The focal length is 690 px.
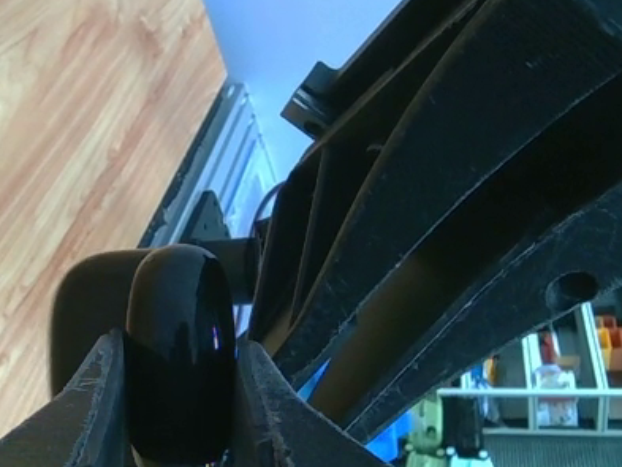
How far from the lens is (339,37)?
2.652 ft

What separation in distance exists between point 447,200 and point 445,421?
458.7 cm

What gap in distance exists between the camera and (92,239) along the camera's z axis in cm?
48.7

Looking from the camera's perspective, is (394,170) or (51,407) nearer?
(51,407)

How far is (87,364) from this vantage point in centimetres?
11.8

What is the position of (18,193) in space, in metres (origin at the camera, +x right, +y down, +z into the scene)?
(-0.184, -0.026, 0.409)

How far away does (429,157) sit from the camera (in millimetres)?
133

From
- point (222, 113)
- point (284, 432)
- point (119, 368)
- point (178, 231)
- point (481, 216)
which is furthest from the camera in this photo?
point (222, 113)

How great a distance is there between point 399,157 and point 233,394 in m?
0.056

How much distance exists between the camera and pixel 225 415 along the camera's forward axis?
13.5 centimetres

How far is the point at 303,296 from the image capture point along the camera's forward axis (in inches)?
6.17

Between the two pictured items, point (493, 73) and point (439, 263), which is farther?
point (439, 263)

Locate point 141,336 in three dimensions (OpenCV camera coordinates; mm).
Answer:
(-33, 20, 131)

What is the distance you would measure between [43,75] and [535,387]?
14.830 ft

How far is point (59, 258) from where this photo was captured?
1.460 ft

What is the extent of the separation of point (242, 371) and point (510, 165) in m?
0.068

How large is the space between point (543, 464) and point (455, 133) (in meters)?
4.729

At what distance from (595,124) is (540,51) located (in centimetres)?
2.5

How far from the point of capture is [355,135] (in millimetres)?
166

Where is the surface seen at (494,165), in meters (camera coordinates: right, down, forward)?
(0.032, -0.012, 0.132)

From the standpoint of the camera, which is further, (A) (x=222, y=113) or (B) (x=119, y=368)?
(A) (x=222, y=113)

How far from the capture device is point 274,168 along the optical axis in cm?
93.6

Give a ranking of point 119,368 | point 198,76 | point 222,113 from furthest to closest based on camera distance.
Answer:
point 222,113 → point 198,76 → point 119,368
